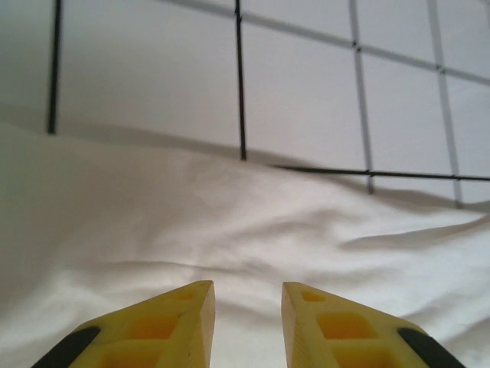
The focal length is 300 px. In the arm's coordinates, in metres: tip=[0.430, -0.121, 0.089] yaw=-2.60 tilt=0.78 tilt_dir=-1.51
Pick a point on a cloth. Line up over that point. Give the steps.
Cloth: at (109, 226)
Going straight down, the gripper lands at: (190, 277)
Offset right in the picture ≈ -0.041 m
Offset up in the picture ≈ 0.025 m
Picture right, in the arm's axes = (cos(yaw), sin(yaw)) = (cos(-2.60), sin(-2.60)) = (-0.857, -0.516)
Picture up, in the arm's axes = (-sin(yaw), cos(yaw)) = (0.516, -0.857)
Move = offset right · picture right + offset up · picture up = -0.041 · (-0.857, -0.516) + 0.025 · (0.516, -0.857) = (0.048, 0.000) m
Goal = tip + move = (0.430, -0.121) + (0.048, 0.000) = (0.478, -0.121) m
Distance to move = √(0.048² + 0.000²) = 0.048 m
Lined up already (within 0.02 m)? 0.048 ≥ 0.02, so no
